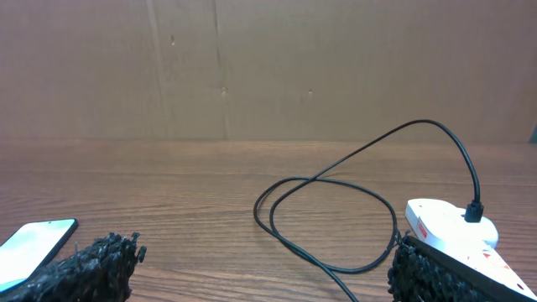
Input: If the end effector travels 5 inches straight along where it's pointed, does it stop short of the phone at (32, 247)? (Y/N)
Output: Y
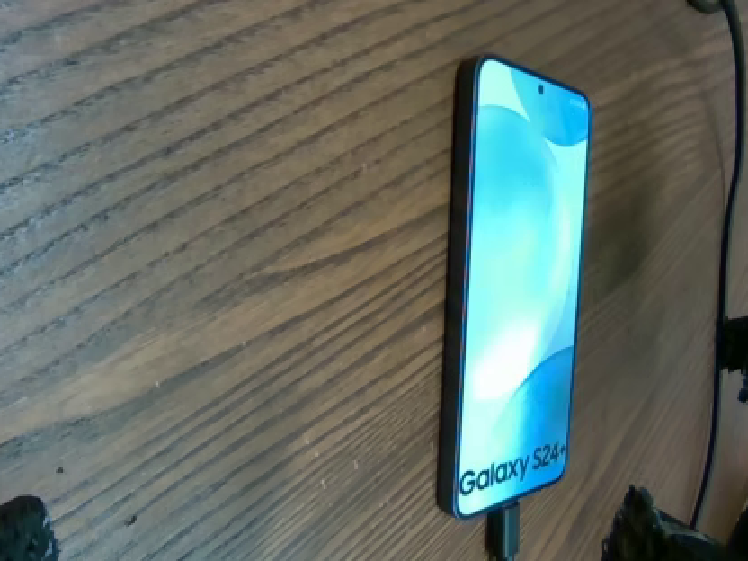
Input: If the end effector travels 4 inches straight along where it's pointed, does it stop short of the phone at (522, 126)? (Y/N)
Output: Y
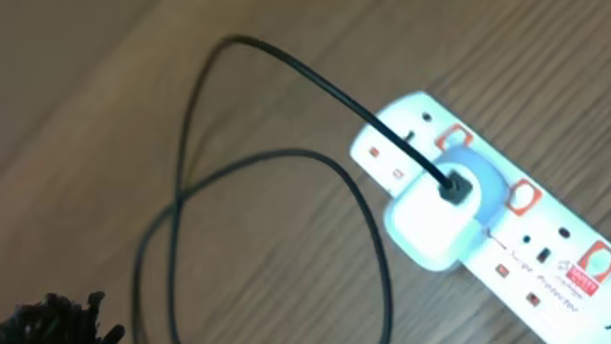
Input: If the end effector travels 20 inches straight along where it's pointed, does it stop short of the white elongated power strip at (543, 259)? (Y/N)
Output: N
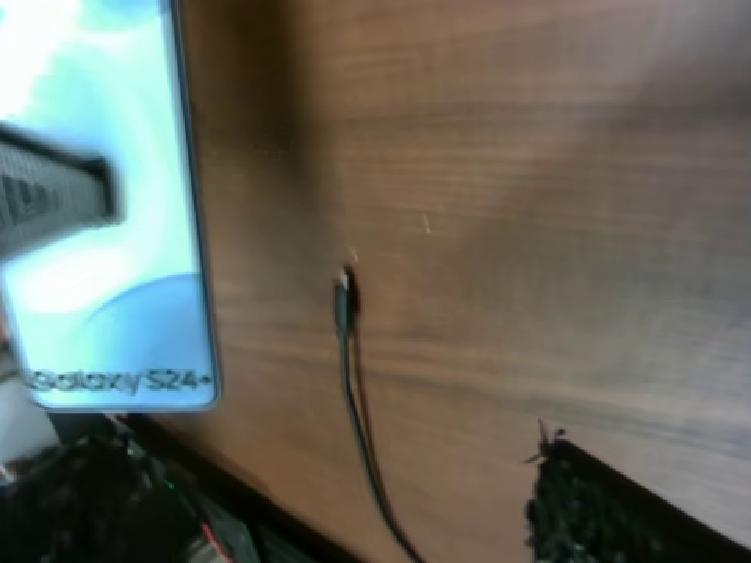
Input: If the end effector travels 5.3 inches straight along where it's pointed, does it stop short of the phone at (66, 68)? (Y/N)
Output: N
